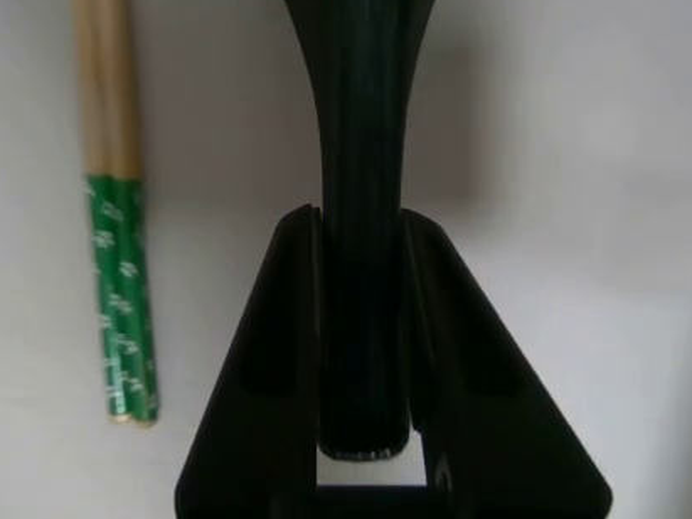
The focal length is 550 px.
Determine whether the spot at pixel x=53, y=233 is positioned farther from the camera than the spot at pixel x=644, y=454. Answer yes or no.
no
Identify the one closer to the camera: the spot at pixel x=679, y=332 or the spot at pixel x=152, y=95.
Pretty sure it's the spot at pixel x=152, y=95.
How far does the camera sit from the spot at pixel x=81, y=19?
Depth: 15.6 cm.
Work out how far the spot at pixel x=278, y=73 is from the camera's viewpoint.
16.4 cm from the camera.
The spot at pixel x=152, y=95 is how far from the spot at pixel x=81, y=19?
Around 2.9 cm, point to point.
Distance, the spot at pixel x=278, y=73 to the spot at pixel x=507, y=238?
Approximately 9.1 cm.
